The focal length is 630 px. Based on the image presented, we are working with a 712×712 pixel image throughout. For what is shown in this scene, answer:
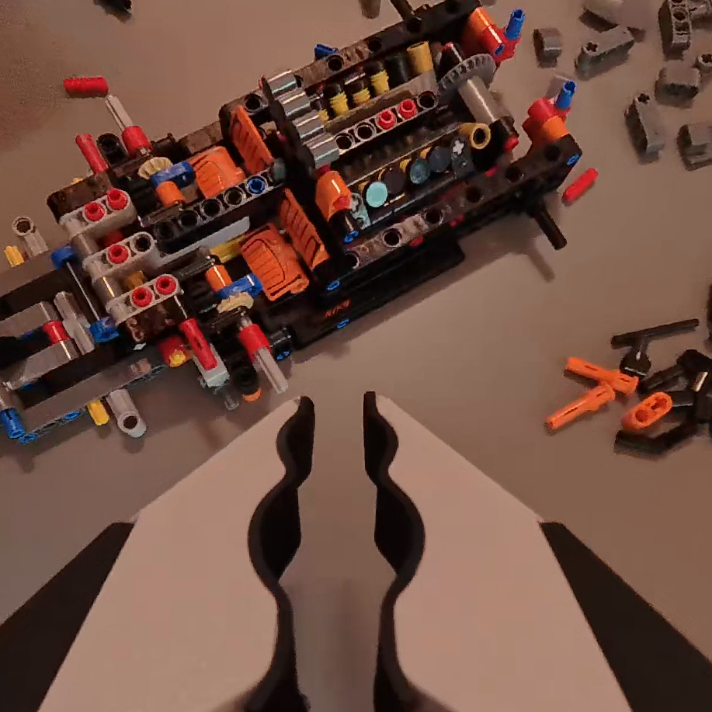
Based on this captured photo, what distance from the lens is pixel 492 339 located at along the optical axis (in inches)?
9.14

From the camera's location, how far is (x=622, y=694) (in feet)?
0.21

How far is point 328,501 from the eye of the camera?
207mm

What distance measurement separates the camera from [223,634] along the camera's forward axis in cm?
7.0

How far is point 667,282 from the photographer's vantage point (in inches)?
9.60

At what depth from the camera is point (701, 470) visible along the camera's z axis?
0.22 m

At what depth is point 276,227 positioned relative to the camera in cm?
22.4

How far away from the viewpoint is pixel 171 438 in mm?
212

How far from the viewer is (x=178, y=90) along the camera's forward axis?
0.864ft
